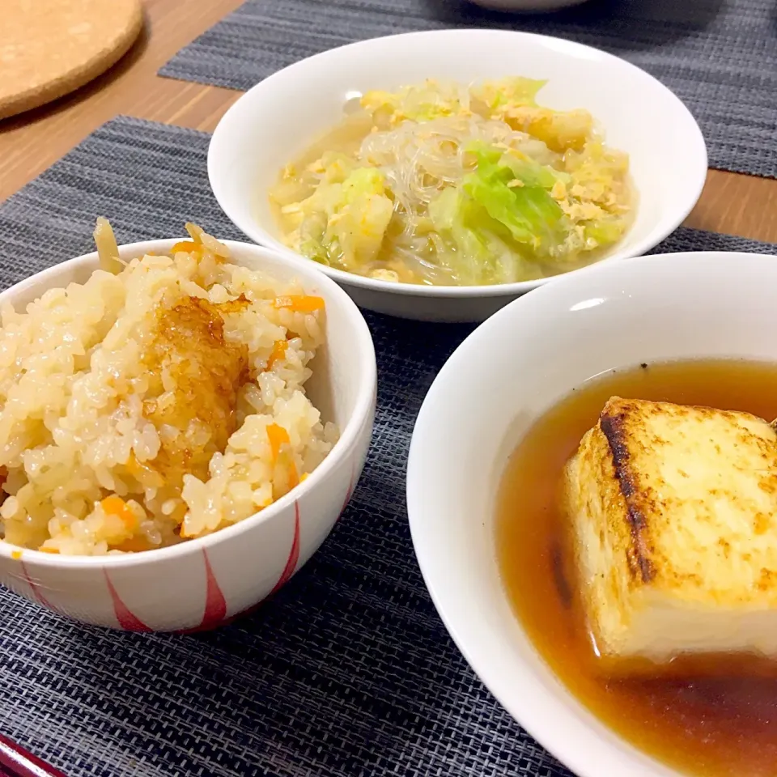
In the real world, the longest dimension of the white serving bowl at (455,58) is about sixteen centimetres.
In the real world, the longest dimension of the shredded vegetable in soup at (458,188) is about eleven centimetres.
For the white serving bowl at (455,58) versus the shredded vegetable in soup at (458,188), the deeper object is the white serving bowl.
